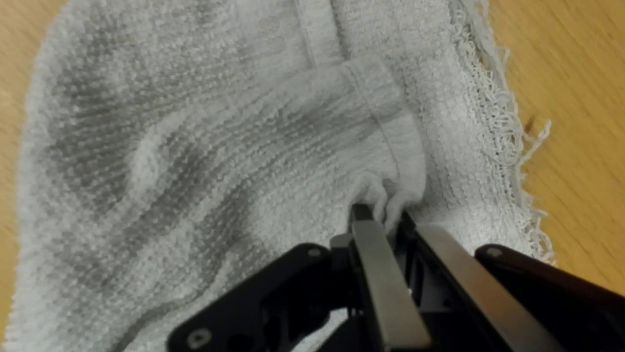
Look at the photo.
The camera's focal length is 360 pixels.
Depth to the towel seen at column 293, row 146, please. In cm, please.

Maybe 16.8 cm.

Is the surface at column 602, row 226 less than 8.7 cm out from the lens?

no

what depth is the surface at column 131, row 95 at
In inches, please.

The depth is 6.3 in.

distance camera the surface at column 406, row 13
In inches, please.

About 6.3 in from the camera.

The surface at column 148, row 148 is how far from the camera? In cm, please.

It's 15.4 cm away.

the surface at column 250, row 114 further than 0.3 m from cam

no

